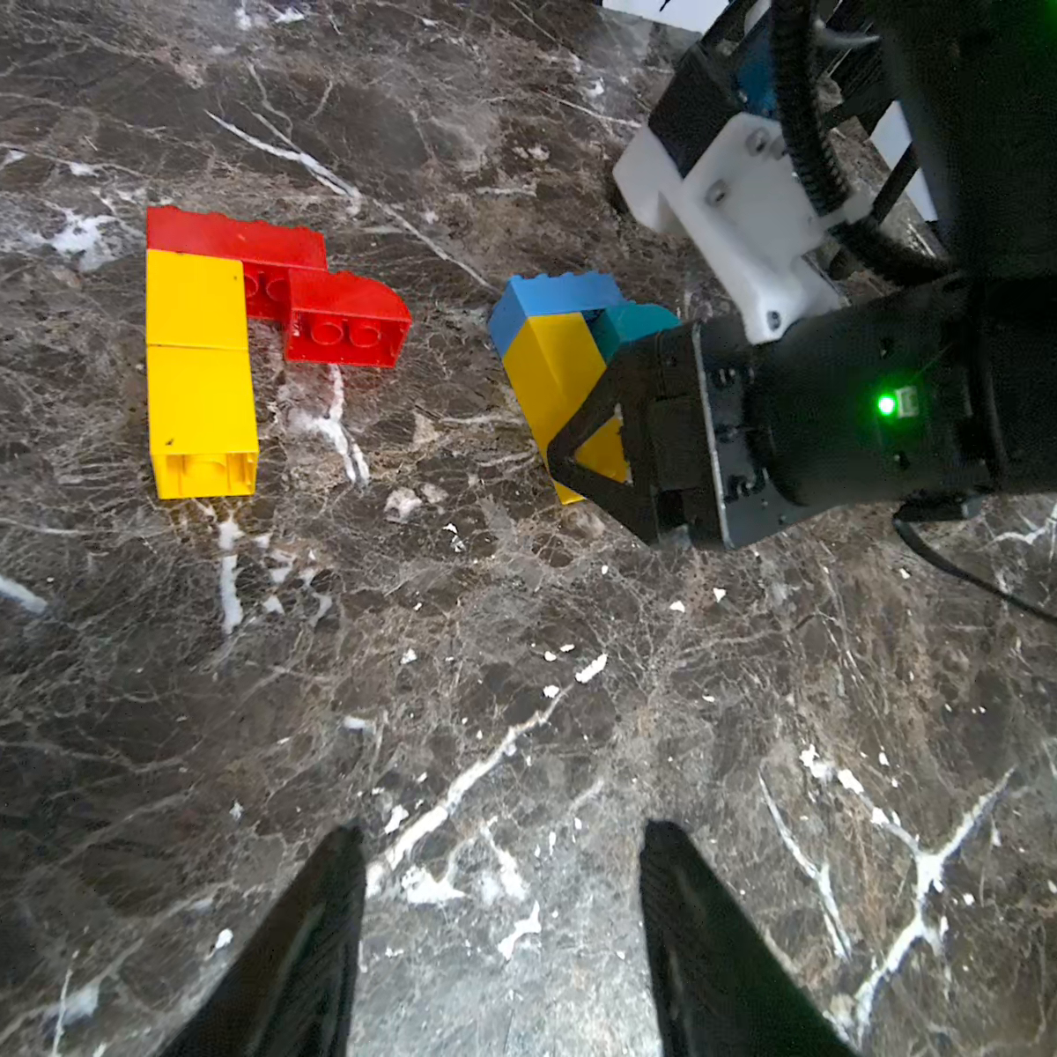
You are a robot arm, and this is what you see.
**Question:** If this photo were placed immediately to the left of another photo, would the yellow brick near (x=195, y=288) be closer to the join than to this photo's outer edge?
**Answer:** no

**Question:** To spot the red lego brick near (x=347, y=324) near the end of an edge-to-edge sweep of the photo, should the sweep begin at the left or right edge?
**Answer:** right

